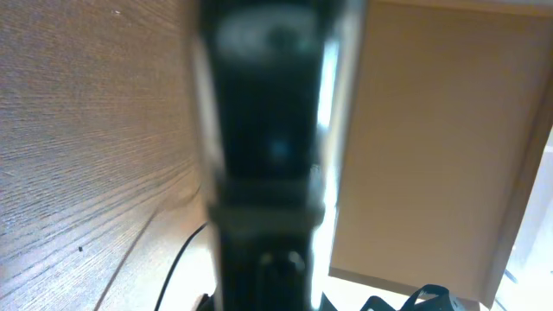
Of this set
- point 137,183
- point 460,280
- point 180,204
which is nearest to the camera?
point 137,183

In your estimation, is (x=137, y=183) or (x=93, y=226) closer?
(x=93, y=226)

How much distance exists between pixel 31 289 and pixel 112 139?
0.111 meters

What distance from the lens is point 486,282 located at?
83.5 cm

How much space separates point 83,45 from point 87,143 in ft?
0.218

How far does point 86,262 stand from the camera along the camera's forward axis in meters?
0.214

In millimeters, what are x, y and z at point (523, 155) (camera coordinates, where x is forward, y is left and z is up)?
(771, -683, 0)

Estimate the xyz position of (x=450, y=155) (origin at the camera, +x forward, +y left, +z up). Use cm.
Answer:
(80.1, -49.9, 0.0)

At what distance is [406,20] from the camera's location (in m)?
0.763

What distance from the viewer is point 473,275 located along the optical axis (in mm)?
840

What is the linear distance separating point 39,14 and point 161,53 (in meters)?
0.128

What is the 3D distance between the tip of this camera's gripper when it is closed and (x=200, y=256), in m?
0.461

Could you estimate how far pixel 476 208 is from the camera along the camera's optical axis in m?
0.811

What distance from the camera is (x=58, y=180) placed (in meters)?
0.178

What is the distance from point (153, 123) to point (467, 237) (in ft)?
3.024

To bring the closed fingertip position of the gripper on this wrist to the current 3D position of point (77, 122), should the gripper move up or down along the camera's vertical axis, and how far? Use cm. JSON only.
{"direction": "up", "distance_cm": 5.6}

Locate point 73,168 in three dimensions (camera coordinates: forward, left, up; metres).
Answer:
(0.189, 0.138, -0.009)

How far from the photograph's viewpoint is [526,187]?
0.780 metres

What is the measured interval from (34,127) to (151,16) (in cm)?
14.5

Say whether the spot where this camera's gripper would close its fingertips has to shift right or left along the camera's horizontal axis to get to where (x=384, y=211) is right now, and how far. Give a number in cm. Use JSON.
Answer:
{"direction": "right", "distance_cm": 32.8}

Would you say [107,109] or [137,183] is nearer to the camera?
[107,109]

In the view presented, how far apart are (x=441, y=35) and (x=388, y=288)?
0.766 metres

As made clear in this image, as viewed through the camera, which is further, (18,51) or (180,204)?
(180,204)

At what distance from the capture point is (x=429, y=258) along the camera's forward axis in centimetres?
85.9

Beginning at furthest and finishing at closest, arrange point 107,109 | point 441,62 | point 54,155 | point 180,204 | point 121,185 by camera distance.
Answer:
point 441,62 > point 180,204 > point 121,185 > point 107,109 > point 54,155

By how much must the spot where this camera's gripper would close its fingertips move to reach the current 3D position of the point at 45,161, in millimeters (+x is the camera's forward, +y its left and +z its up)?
(72, 139, 31)

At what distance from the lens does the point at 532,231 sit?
223.6 cm
